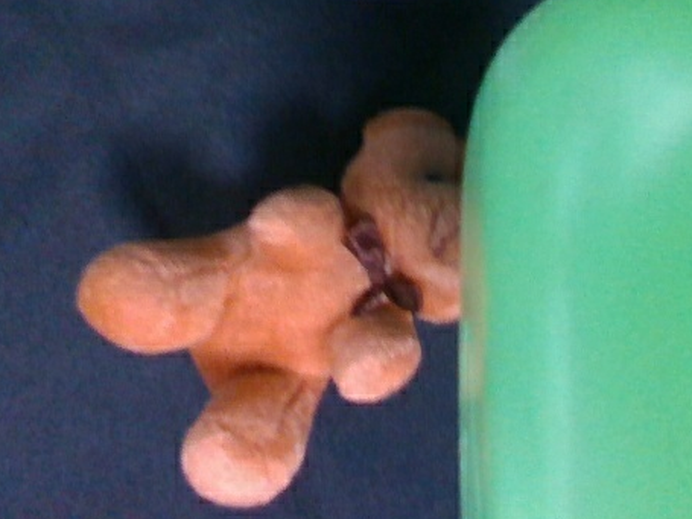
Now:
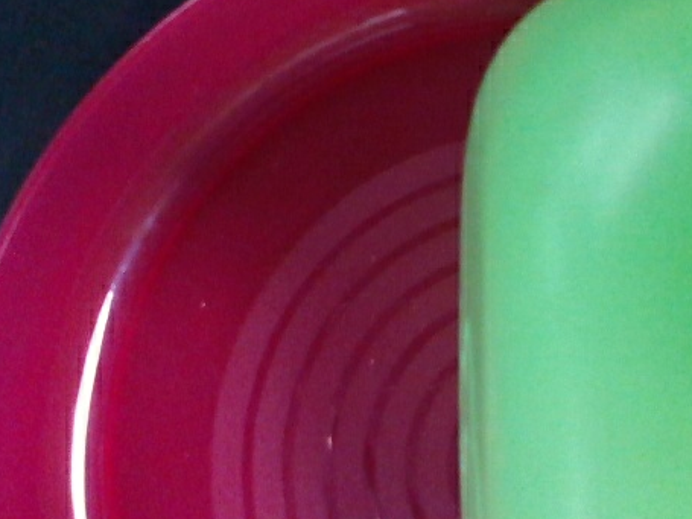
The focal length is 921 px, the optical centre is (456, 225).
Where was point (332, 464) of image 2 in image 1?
out of view
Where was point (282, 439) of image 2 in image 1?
out of view
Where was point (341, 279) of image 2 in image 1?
out of view
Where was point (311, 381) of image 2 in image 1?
out of view
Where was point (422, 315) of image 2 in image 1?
out of view
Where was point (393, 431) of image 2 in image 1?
out of view
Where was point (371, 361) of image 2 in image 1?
out of view
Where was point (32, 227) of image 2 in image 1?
out of view
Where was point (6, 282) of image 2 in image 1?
out of view
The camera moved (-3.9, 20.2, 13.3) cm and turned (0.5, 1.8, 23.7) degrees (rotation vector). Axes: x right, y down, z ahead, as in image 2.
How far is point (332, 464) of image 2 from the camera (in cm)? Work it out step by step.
Match in image 1: out of view, so can't triangulate
Depth ≈ 15.7 cm
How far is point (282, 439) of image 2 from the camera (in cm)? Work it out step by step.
Match in image 1: out of view, so can't triangulate
Depth ≈ 15.6 cm
